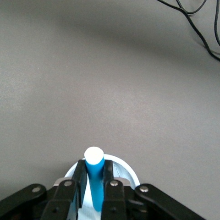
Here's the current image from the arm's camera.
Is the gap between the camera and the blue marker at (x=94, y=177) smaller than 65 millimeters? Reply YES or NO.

NO.

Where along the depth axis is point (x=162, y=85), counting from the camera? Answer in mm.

344 millimeters.

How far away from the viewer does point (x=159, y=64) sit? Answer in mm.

353 millimeters.

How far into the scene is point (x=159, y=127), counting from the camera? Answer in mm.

324 millimeters.

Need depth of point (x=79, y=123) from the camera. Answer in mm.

300 millimeters.

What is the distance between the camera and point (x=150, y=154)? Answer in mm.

310 millimeters.

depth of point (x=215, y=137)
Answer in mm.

340 millimeters.

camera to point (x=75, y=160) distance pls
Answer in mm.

286 millimeters.

